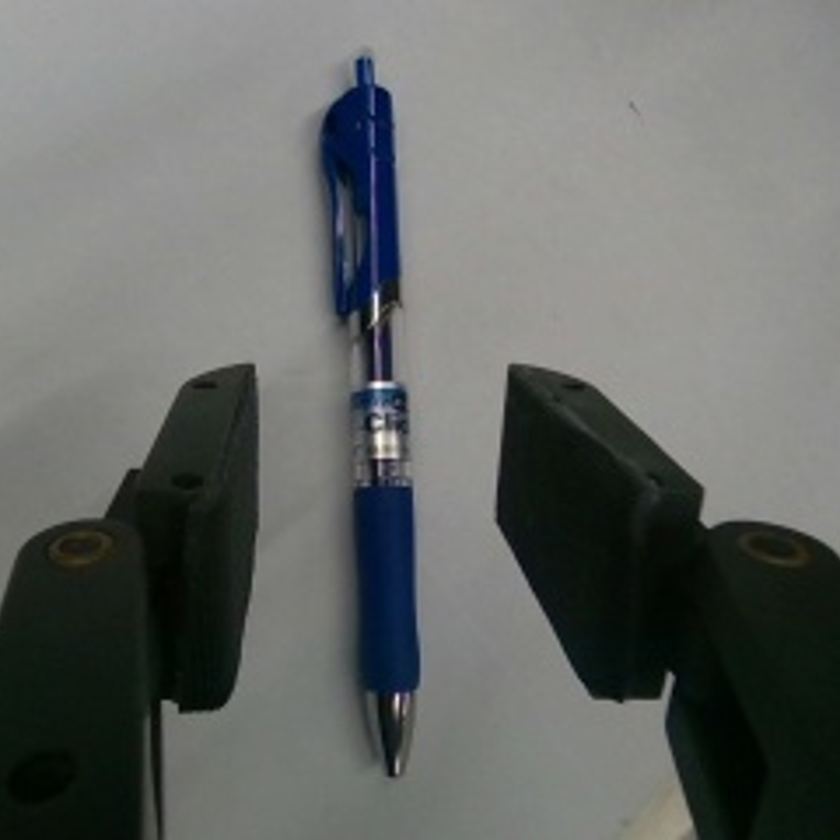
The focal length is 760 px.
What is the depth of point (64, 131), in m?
0.155
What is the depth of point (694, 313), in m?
0.191
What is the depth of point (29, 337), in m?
0.147
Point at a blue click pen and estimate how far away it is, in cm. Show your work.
Location: (358, 134)
Opposite edges: (354, 86), (392, 774)
Size in pixels = sqrt((392 - 354)^2 + (774 - 86)^2) = 689 px
Actual size ≈ 14.4 cm
Distance = focal length * actual size / size in pixels = 760 * 14.4 / 689 = 15.9 cm
